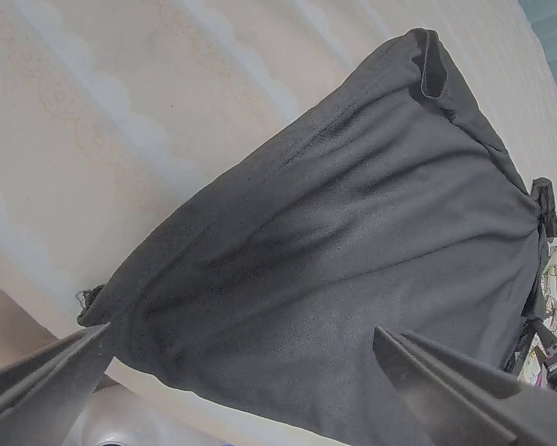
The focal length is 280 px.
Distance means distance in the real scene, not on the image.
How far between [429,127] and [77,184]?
26.9cm

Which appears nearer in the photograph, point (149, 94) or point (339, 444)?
point (149, 94)

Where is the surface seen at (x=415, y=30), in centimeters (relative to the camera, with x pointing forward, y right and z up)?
(21.6, 13.2, 17.3)

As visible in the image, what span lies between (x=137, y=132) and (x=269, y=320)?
0.12 metres

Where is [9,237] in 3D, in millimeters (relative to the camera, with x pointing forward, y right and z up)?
(92, -118, -10)

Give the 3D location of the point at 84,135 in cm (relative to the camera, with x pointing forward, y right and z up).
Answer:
(10.8, -8.9, 4.0)

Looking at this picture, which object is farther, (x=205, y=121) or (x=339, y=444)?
(x=339, y=444)

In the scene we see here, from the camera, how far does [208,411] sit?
0.14m

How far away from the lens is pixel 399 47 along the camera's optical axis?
210 millimetres

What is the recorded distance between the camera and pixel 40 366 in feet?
0.18

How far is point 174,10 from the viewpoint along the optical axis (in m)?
0.13

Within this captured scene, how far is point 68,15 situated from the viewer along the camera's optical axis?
9.7cm

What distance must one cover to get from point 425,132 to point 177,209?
21.6 cm

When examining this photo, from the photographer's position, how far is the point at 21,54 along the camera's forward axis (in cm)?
8.7

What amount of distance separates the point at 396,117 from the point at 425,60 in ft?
0.22

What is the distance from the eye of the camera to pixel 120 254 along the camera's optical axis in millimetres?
118

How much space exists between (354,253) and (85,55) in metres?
0.19

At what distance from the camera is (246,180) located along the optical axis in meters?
0.15

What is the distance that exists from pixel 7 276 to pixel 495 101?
22.10 inches

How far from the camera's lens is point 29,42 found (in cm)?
8.9

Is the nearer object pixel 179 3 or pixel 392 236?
pixel 179 3
